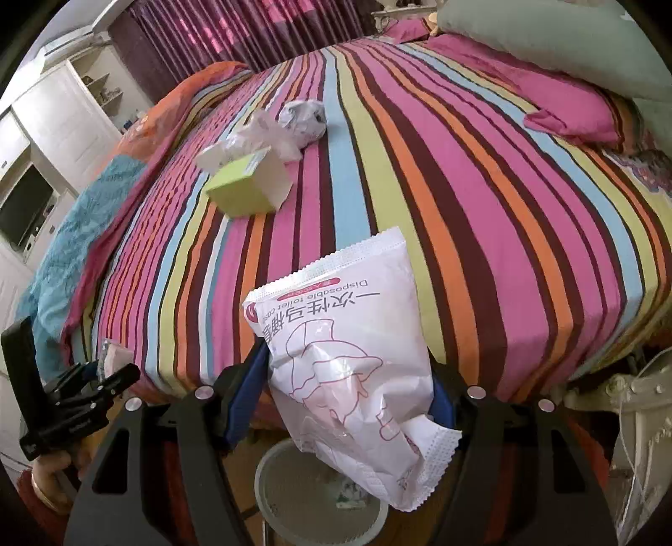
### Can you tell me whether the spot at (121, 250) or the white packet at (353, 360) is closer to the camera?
white packet at (353, 360)

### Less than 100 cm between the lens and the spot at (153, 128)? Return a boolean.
True

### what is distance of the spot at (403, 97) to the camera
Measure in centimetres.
34.7

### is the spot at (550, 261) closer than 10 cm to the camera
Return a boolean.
False

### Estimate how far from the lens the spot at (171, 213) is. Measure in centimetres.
39.7

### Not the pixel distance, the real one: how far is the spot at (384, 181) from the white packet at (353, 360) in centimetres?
20.7

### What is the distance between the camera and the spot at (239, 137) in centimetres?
27.1

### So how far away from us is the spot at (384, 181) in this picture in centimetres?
24.6

